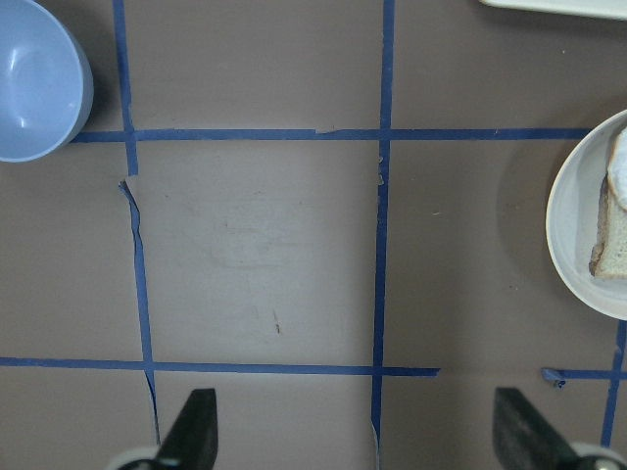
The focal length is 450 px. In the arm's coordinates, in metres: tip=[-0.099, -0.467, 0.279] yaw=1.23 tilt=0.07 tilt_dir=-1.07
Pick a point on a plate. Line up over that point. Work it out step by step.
Plate: pixel (573, 225)
Going straight down, the gripper lands at: (343, 247)
Gap right in the picture ~ 0.213 m
Gap up in the picture ~ 0.021 m
Picture right, in the arm's axes = (cos(yaw), sin(yaw)) = (cos(1.23), sin(1.23)) = (0.334, 0.942)
Picture up, in the arm's axes = (-sin(yaw), cos(yaw)) = (-0.942, 0.334)
Move = gap right * picture right + gap up * picture up = 0.213 * (0.334, 0.942) + 0.021 * (-0.942, 0.334) = (0.051, 0.208) m
Target = tip + move = (-0.099, -0.467) + (0.051, 0.208) = (-0.048, -0.259) m
Distance to move = sqrt(0.051**2 + 0.208**2) = 0.214 m
Lined up to begin with (within 0.02 m)? 0.214 >= 0.02, so no
